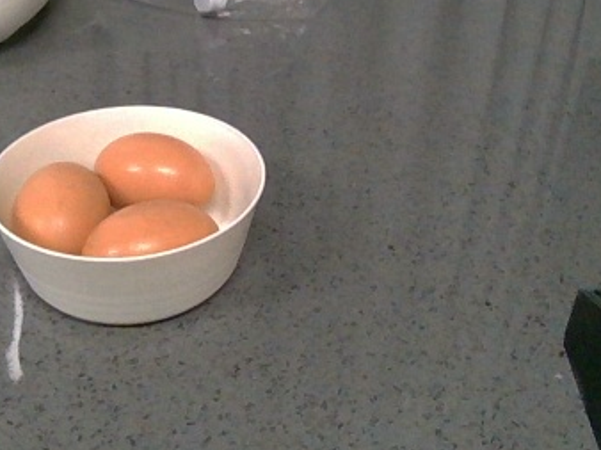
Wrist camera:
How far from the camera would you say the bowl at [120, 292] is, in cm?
26.6 centimetres.
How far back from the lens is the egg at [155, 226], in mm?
274 millimetres.
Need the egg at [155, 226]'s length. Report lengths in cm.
4.9 centimetres.
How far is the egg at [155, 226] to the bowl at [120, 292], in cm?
2.8 centimetres.
